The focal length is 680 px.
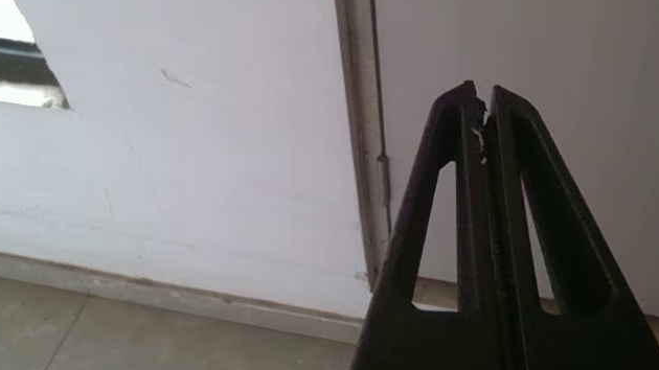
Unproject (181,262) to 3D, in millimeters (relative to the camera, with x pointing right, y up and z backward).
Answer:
(-246, -131, -1226)

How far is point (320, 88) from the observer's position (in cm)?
79.6

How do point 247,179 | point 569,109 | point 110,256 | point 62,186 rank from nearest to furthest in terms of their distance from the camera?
point 569,109 → point 247,179 → point 62,186 → point 110,256

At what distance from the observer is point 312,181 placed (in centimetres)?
94.1

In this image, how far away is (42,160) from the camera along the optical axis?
3.579 feet

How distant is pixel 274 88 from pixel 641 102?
0.422 m

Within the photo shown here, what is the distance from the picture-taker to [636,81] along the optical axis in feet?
2.261

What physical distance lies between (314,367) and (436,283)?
292 millimetres

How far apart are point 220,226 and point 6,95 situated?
346mm

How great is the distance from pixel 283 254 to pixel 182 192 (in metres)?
0.185

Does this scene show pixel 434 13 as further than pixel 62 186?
No

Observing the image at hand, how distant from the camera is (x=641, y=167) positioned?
785 mm

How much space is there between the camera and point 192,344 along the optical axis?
130.3cm

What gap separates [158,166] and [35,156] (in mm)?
207

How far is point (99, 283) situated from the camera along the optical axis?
1.355 metres

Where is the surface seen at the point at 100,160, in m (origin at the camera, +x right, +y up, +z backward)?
(-0.326, 0.038, -1.045)

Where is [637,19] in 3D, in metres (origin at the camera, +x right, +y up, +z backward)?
(0.307, 0.165, -0.633)

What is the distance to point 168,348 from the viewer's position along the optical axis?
1307 millimetres

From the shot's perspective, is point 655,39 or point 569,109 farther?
point 569,109

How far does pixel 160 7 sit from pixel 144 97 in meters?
0.162

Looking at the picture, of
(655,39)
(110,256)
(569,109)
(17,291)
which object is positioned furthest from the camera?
(17,291)

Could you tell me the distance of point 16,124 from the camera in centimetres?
103.5

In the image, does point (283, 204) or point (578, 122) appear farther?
point (283, 204)
